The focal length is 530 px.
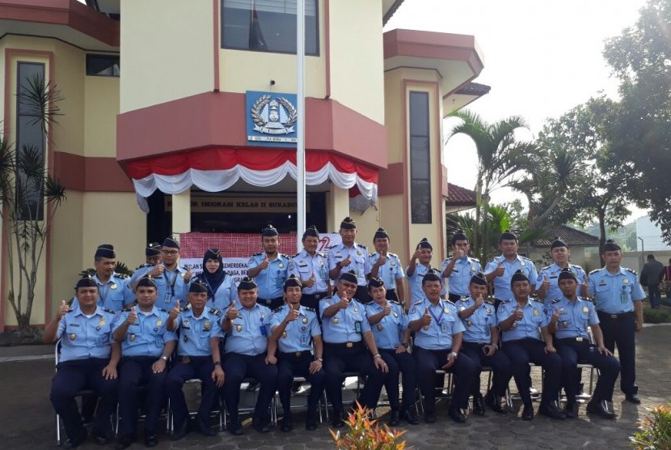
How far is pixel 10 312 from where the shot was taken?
32.5 ft

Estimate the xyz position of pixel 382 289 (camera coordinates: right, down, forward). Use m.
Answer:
(0.46, 0.62, 5.14)

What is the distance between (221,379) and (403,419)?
5.73 feet

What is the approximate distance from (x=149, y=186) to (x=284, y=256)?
373 centimetres

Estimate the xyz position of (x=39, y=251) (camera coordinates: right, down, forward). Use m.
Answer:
(-5.62, 0.50, 10.06)

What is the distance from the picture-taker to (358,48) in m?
9.02

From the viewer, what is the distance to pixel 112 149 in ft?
35.8

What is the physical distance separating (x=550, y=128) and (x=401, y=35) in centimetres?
1559

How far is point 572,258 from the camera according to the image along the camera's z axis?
25750 millimetres

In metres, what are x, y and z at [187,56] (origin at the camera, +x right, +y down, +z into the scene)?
(-2.29, -2.61, 8.23)

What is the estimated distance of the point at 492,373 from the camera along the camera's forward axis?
5363mm

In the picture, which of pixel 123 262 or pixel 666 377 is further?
pixel 123 262

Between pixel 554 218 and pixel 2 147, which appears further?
pixel 554 218

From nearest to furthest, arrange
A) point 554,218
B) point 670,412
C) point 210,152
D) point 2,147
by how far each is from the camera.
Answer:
point 670,412 < point 210,152 < point 2,147 < point 554,218

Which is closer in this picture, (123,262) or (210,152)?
(210,152)

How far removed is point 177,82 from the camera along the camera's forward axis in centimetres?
827

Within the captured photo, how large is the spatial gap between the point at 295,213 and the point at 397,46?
12.9 ft

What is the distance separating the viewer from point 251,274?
18.5ft

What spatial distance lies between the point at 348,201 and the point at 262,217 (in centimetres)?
230

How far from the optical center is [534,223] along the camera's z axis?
43.3 ft

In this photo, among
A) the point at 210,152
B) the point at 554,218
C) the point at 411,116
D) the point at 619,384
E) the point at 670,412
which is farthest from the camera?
the point at 554,218

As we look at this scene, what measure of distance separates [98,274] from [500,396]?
13.7 feet

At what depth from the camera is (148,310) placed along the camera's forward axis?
4805 mm
